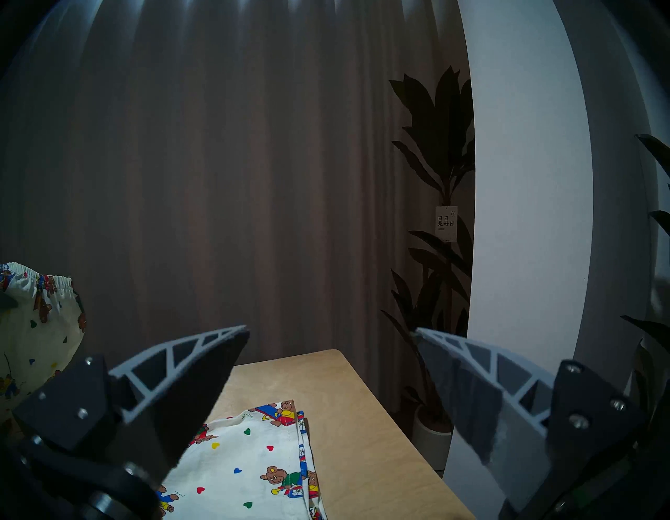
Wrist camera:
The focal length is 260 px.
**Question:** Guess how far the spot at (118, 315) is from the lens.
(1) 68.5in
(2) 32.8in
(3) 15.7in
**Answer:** (2)

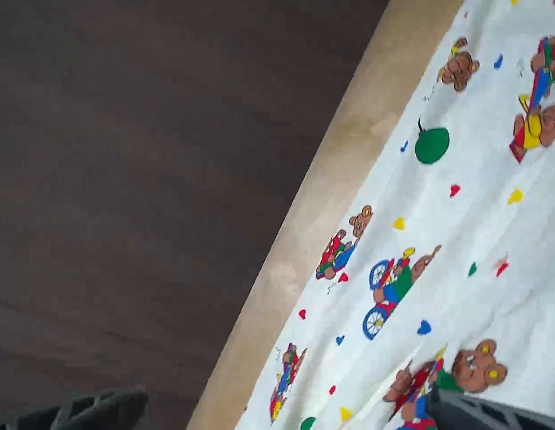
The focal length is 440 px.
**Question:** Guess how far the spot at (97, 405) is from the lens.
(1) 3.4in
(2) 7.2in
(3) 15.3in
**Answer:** (1)

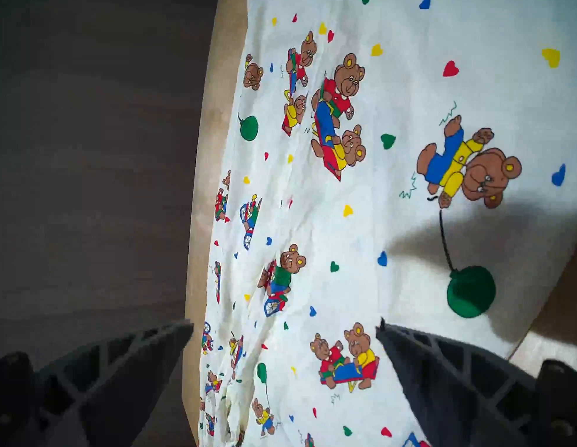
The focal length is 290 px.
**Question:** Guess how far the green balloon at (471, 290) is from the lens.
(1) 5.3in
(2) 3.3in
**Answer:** (1)

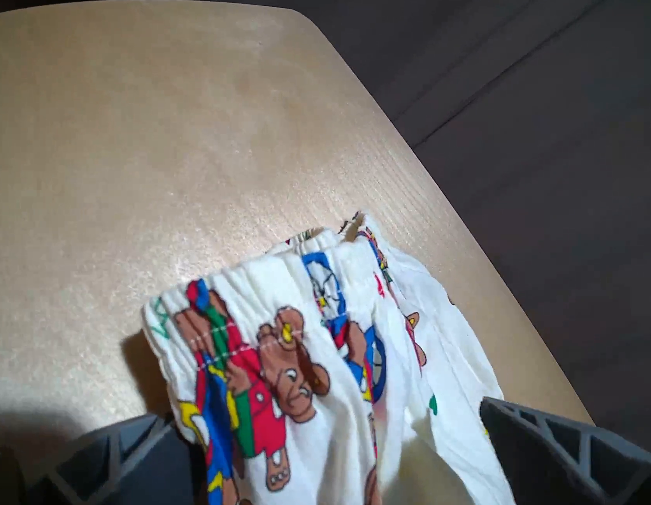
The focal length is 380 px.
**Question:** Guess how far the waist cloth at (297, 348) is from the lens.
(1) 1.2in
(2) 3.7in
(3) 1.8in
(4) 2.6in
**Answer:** (2)

